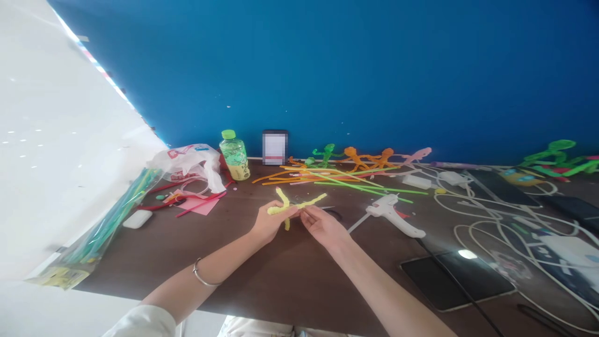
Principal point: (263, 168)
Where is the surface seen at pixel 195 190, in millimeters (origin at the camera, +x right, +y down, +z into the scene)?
(-204, 88, 449)

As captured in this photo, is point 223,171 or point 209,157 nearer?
point 209,157

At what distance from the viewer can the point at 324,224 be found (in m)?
0.293

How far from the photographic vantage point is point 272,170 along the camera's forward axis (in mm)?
530

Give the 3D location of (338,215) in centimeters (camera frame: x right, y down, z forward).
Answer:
(18.5, 15.4, 36.8)

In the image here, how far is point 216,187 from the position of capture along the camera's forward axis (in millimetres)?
373

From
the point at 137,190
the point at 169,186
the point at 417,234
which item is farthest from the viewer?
the point at 169,186

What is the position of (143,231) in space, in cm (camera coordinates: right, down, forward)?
(-28.5, 20.1, 35.4)

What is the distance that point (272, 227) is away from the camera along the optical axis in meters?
0.290

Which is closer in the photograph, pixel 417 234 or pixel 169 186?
pixel 417 234

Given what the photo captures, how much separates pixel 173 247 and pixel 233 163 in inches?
11.30

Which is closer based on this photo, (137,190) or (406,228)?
(406,228)

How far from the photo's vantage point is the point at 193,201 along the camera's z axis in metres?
0.415

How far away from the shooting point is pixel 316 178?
18.31 inches

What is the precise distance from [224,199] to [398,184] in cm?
51.3

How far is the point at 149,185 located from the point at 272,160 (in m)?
0.389

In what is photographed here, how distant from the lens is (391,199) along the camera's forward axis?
1.230ft

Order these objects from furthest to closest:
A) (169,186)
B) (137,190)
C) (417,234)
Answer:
1. (169,186)
2. (137,190)
3. (417,234)

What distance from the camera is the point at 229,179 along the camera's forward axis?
48.6 cm

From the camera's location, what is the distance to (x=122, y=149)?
425 millimetres

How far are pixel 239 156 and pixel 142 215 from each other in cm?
31.5

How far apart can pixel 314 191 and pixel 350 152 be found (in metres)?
0.199

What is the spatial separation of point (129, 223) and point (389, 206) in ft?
2.061
